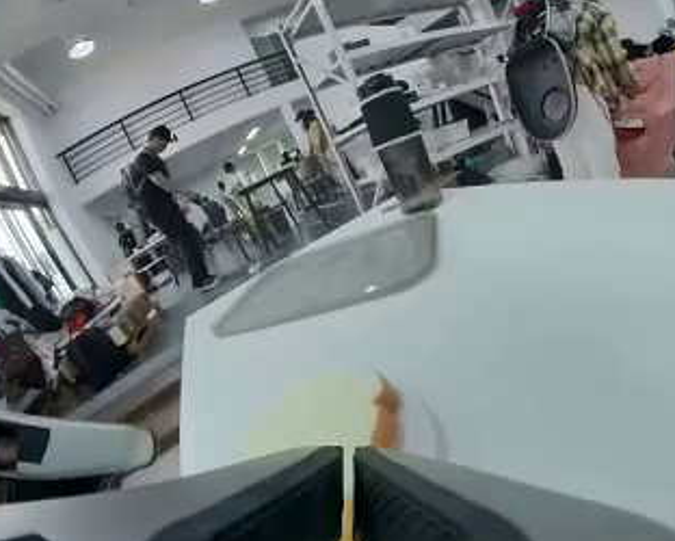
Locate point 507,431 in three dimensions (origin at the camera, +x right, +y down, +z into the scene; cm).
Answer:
(9.4, 8.9, 15.5)

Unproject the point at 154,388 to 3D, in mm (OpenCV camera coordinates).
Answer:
(-1206, 762, 1912)

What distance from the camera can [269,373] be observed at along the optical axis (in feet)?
1.07

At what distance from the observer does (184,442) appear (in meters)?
0.28

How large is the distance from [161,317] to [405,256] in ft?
11.62

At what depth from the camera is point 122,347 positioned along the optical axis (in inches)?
89.31

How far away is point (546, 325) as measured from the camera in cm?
21.2

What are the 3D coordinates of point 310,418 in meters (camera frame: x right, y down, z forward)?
(-0.017, 0.092, 0.191)

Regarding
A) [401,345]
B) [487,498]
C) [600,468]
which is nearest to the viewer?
[487,498]

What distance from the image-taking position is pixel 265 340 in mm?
400

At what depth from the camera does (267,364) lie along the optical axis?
34.6 centimetres

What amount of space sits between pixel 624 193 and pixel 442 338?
1.040 feet

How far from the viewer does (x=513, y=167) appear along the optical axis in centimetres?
272.3

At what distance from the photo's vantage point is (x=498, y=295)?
0.27 metres

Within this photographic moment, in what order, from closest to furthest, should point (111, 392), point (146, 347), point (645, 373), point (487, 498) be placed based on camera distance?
1. point (487, 498)
2. point (645, 373)
3. point (111, 392)
4. point (146, 347)

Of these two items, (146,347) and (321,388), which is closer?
(321,388)

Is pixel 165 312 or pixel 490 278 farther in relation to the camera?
pixel 165 312

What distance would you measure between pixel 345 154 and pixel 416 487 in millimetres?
2591

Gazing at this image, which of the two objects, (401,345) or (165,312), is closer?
(401,345)

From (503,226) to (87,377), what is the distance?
271.9cm

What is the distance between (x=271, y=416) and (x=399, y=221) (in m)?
0.45

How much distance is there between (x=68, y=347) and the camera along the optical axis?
6.386 feet

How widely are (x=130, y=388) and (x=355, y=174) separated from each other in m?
2.30
